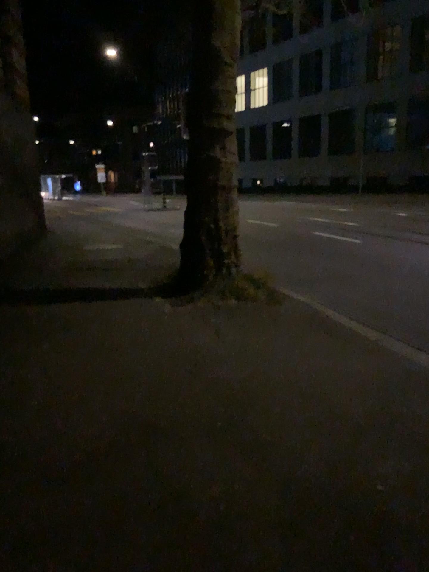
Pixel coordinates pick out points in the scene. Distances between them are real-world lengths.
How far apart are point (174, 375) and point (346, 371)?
1435 millimetres

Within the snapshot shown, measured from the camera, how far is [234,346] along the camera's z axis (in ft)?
14.9

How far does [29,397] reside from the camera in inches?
134

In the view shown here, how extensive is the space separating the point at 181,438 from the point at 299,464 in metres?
0.72

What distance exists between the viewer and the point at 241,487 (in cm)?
242

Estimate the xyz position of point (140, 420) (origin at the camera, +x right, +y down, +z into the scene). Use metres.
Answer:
(-0.47, 0.91, 3.12)

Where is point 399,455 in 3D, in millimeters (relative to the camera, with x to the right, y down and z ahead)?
(1064, 1005, 2732)

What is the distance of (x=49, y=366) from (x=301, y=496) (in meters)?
2.46

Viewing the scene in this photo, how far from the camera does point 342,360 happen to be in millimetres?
4258

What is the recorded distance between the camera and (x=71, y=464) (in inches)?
103

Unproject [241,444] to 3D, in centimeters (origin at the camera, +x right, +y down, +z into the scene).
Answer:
(16, 98, 284)

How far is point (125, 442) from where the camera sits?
2842mm

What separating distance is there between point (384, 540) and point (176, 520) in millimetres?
913

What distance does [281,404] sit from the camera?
3.37 m

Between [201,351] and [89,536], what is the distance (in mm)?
2413

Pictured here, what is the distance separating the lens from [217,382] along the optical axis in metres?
3.73

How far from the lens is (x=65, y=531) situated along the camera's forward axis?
2.10 m
